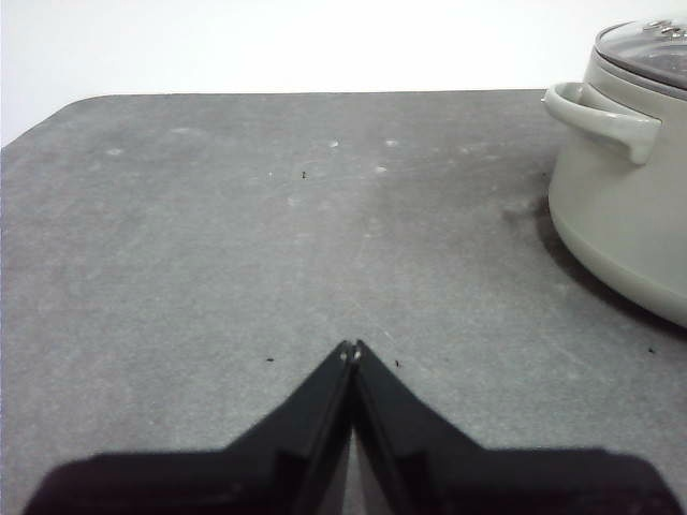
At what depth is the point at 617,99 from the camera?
0.27 metres

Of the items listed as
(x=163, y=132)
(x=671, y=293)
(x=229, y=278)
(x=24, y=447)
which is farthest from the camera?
(x=163, y=132)

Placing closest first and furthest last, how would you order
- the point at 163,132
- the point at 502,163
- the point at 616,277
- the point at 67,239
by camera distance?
the point at 616,277
the point at 67,239
the point at 502,163
the point at 163,132

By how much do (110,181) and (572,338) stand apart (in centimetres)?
41.8

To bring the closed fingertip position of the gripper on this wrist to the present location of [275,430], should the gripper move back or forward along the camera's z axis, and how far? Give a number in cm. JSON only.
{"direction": "back", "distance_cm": 4.8}

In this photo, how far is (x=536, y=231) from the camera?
387 mm

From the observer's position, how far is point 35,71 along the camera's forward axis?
68.8cm

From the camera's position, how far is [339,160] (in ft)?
1.66

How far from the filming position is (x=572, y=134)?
0.32m

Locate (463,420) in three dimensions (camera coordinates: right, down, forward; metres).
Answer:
(0.055, 0.080, 0.242)

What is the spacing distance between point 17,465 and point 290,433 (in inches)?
8.28

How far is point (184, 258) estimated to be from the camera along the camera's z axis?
36.0 centimetres

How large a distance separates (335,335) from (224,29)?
53.9 cm

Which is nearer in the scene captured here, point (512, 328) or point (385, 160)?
point (512, 328)

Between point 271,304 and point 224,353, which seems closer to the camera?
point 224,353

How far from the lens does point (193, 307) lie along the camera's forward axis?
0.31 meters

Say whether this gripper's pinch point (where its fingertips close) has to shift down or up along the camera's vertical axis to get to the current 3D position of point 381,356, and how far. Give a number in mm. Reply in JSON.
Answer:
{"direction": "down", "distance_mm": 29}

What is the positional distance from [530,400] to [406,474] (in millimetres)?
208

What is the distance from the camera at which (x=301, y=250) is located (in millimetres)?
367

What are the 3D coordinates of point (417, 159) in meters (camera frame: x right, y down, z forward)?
(0.068, -0.103, 0.505)

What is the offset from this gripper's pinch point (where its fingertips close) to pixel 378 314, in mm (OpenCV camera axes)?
(17, 9, 174)

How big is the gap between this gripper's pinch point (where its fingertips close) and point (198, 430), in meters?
0.14

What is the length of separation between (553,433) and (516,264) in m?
0.14

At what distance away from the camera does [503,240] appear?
1.231 ft

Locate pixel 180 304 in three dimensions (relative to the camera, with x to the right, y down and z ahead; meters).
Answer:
(-0.111, 0.030, 0.316)

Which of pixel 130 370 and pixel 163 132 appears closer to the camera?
pixel 130 370

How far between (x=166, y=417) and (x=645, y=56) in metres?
0.32
